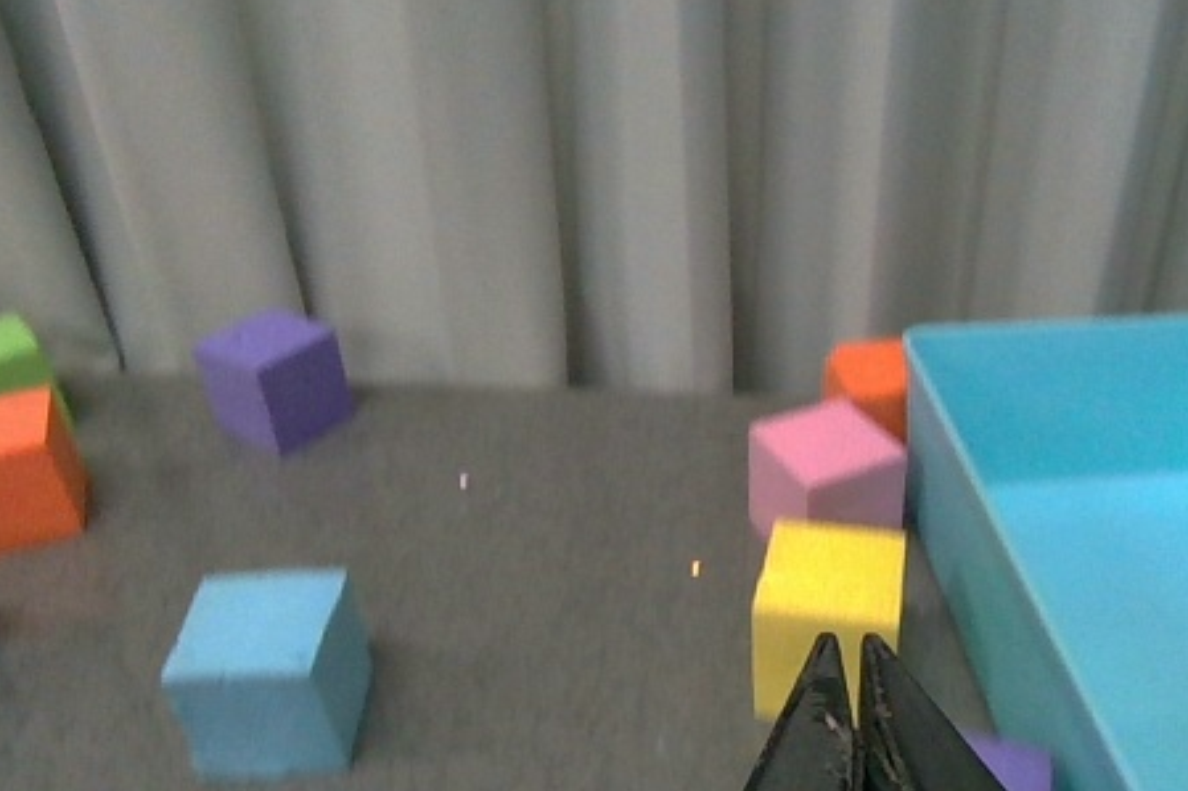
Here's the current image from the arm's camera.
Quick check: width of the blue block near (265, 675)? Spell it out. nine centimetres
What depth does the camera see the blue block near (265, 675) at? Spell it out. forty centimetres
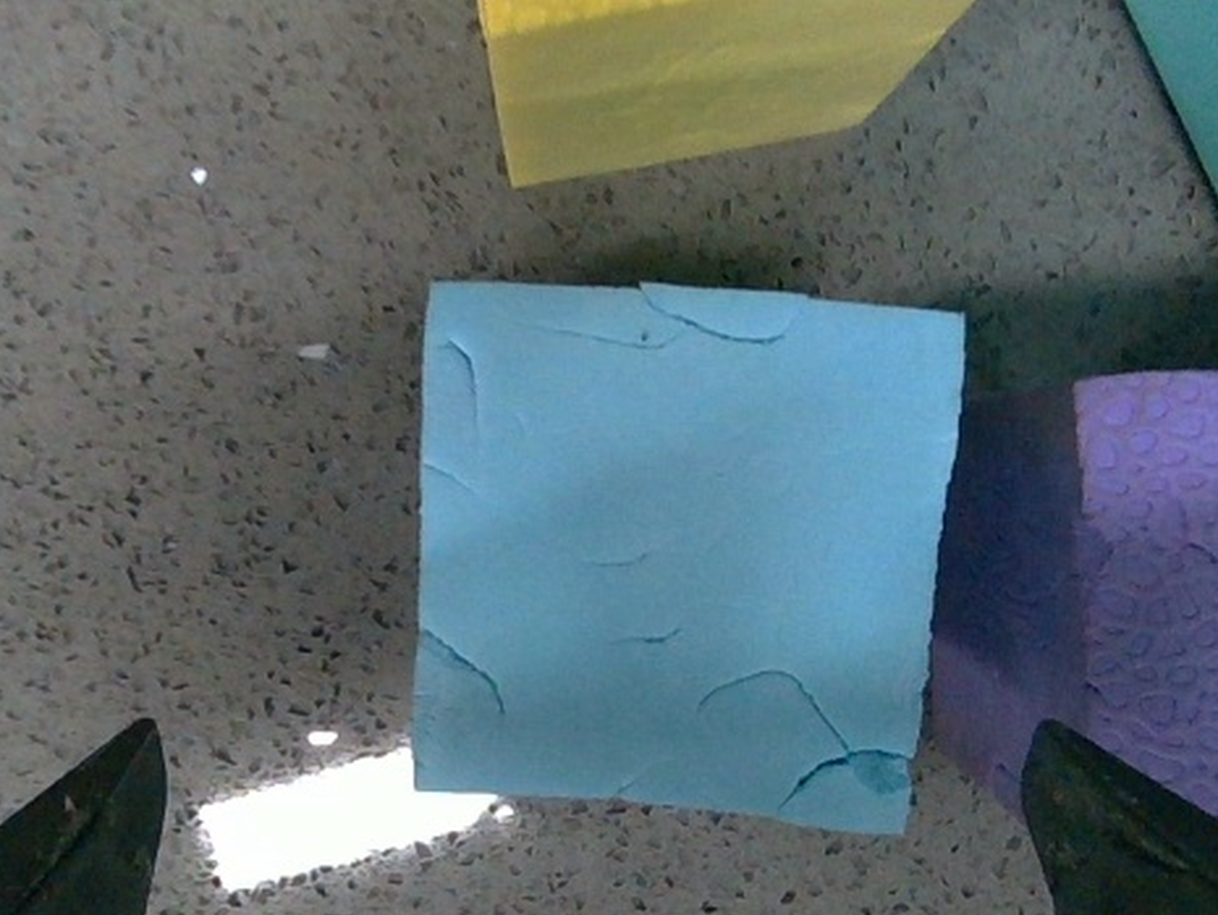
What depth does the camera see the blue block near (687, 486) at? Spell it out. twelve centimetres
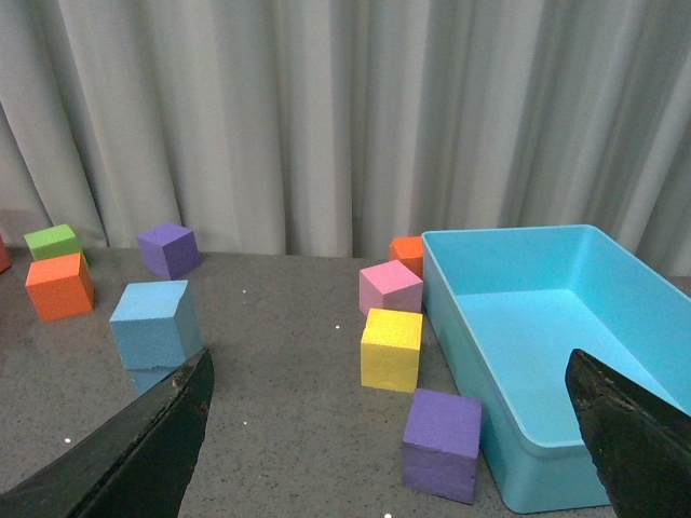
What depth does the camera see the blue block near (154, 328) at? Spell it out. thirty-nine centimetres
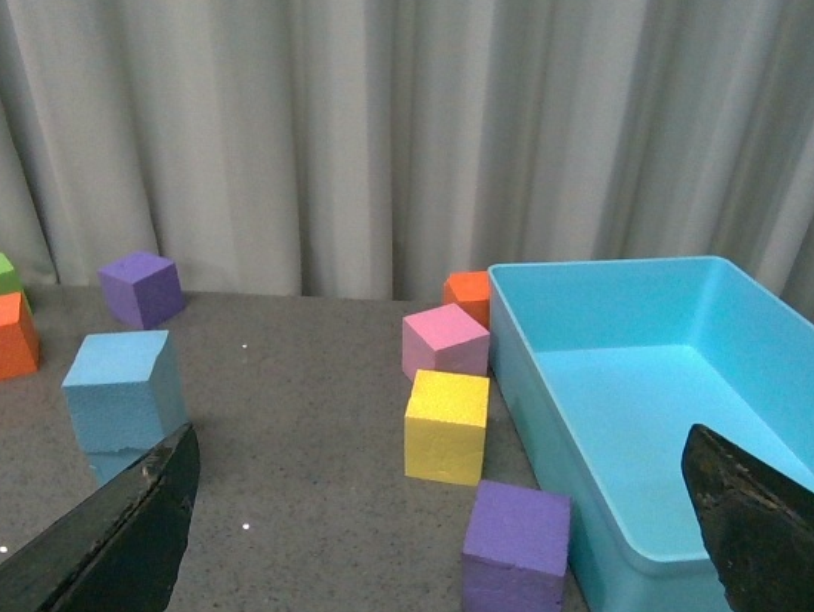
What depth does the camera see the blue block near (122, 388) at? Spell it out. thirty-eight centimetres
